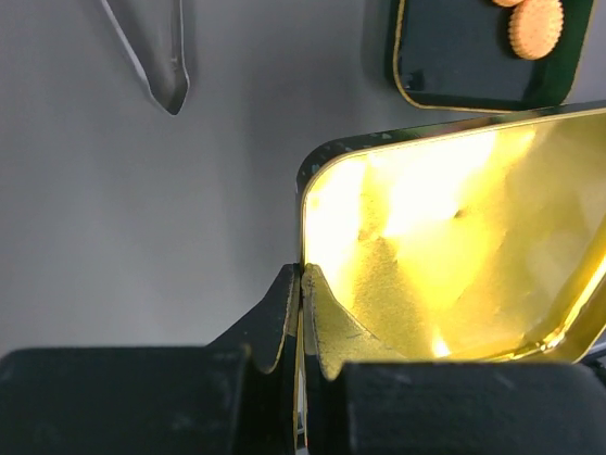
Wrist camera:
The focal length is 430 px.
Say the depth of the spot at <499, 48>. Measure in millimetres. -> I'd estimate 321 millimetres.
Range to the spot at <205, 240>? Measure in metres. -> Its depth is about 0.273 metres.
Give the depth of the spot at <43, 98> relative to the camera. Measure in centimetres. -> It's about 21.0 centimetres away.
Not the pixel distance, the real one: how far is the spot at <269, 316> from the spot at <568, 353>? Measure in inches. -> Roughly 8.5 inches in a straight line.
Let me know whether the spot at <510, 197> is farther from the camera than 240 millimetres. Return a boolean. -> false
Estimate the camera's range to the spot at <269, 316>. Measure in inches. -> Around 3.8 inches.
